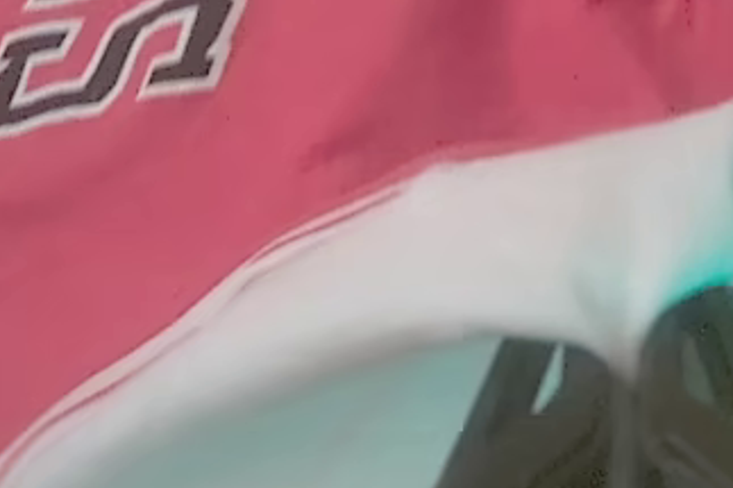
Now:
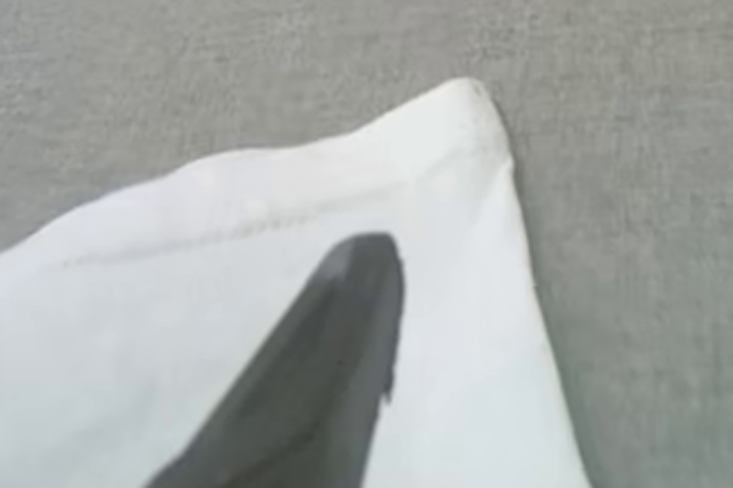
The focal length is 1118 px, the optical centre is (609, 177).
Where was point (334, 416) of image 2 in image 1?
on the gripper
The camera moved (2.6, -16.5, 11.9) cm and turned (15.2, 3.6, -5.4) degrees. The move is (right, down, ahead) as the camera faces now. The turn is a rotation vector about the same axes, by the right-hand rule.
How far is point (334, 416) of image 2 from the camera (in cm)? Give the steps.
Same point in image 1: it moves with the camera, so can't triangulate
Depth ≈ 8.7 cm
